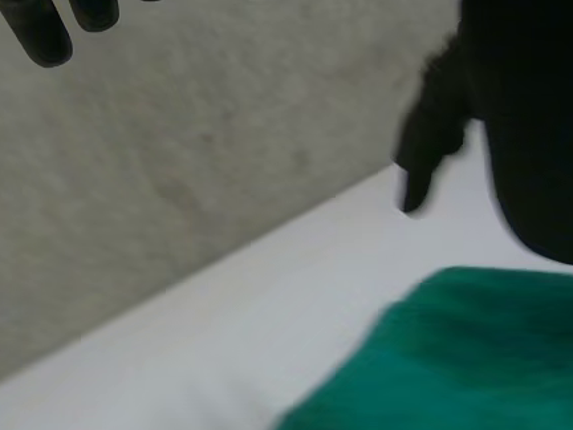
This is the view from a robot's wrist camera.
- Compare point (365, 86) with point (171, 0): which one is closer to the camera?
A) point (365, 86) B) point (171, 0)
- B) point (171, 0)
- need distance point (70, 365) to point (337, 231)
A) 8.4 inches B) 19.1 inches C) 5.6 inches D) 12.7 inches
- D) 12.7 inches
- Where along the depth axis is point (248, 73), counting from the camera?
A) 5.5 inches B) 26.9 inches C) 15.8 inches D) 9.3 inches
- B) 26.9 inches
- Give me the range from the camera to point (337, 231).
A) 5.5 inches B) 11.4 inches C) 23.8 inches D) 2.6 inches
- C) 23.8 inches
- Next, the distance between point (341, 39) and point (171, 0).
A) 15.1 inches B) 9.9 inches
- B) 9.9 inches
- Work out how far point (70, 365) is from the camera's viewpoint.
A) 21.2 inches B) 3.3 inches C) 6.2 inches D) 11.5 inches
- A) 21.2 inches
